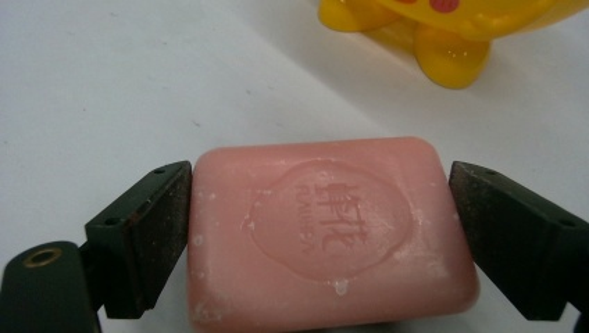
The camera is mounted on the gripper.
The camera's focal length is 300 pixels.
**Question:** Distance of pixel (x=417, y=90) from the lens? Spell it out.
**Answer:** fourteen centimetres

**Question:** What's the z-distance of pixel (x=396, y=194) from the camera? Spell it out.
**Answer:** eight centimetres

**Question:** How long would a straight line from the pink soap bar at (x=327, y=229) to pixel (x=396, y=194) be? Spell it out.
**Answer:** two centimetres

**Question:** Looking at this photo, what's the depth of the pink soap bar at (x=327, y=229)? Spell it out.
**Answer:** seven centimetres

